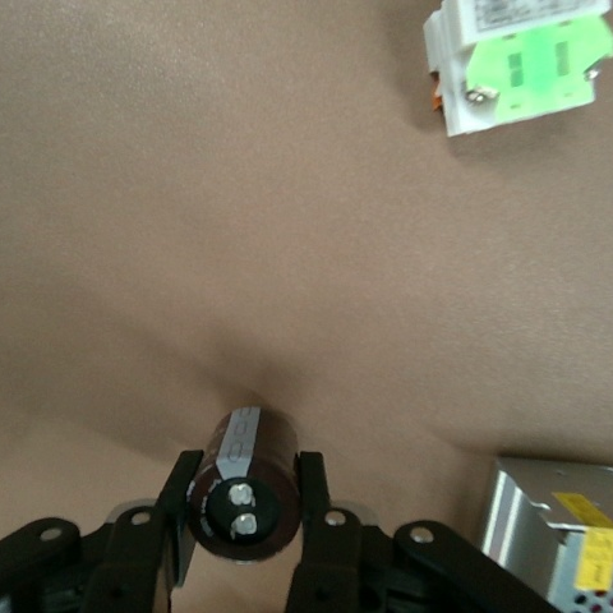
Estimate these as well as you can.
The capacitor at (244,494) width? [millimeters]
27 mm.
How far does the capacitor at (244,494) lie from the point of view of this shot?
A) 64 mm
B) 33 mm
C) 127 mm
C
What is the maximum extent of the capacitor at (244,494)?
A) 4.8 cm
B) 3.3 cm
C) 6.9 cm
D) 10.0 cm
A
